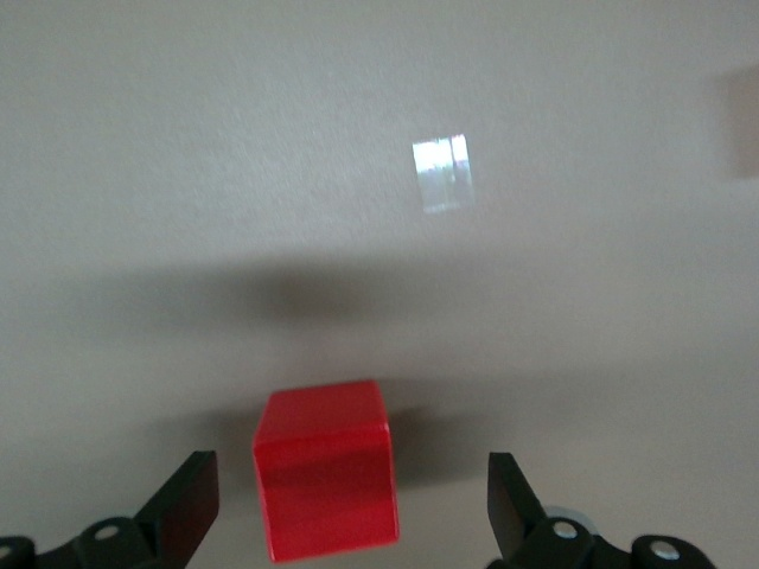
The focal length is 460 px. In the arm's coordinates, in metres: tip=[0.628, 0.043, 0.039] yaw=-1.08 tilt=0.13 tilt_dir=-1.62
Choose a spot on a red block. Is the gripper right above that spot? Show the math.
Red block: at (326, 468)
Spot straight below the gripper: (354, 463)
Offset right in the picture ≈ -0.010 m
Offset up in the picture ≈ -0.002 m
Picture right, in the arm's axes = (cos(yaw), sin(yaw)) = (cos(-1.08), sin(-1.08)) = (0.471, -0.882)
Picture up, in the arm's axes = (-sin(yaw), cos(yaw)) = (0.882, 0.471)
Move = offset right × picture right + offset up × picture up = -0.010 × (0.471, -0.882) + (-0.002) × (0.882, 0.471) = (-0.006, 0.008) m
New position = tip + move = (0.628, 0.043) + (-0.006, 0.008) = (0.622, 0.051) m
Distance to move = √((-0.006)² + 0.008²) = 0.010 m
Lined up (within 0.02 m)? 0.010 < 0.02, so yes
